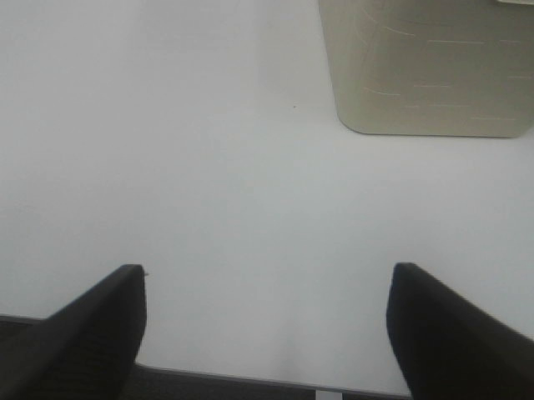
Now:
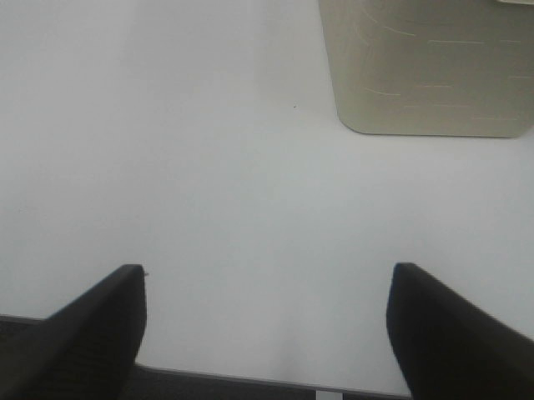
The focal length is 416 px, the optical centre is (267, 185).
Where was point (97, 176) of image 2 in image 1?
[97, 176]
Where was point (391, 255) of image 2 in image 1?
[391, 255]
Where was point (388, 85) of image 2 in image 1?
[388, 85]
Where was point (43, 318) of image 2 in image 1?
[44, 318]
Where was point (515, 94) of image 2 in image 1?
[514, 94]
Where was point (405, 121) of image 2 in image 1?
[405, 121]
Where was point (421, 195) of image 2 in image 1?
[421, 195]
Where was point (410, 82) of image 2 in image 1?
[410, 82]
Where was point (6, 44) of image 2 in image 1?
[6, 44]
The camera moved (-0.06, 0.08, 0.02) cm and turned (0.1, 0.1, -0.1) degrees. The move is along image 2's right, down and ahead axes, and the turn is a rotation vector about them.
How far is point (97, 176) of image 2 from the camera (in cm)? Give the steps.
In image 1: (97, 176)
Lens distortion: small
Without the rotation = (97, 176) rotated by (-0.1, -0.1, 0.1) degrees = (96, 176)
Parallax in x = 96 - 97 = -1 px, too small to triangulate
Depth ≈ 38.8 cm
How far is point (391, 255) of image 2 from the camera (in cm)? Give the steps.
In image 1: (391, 255)
Lens distortion: small
Without the rotation = (391, 255) rotated by (-0.1, -0.1, 0.1) degrees = (390, 256)
Parallax in x = 390 - 391 = -1 px, too small to triangulate
Depth ≈ 36.6 cm
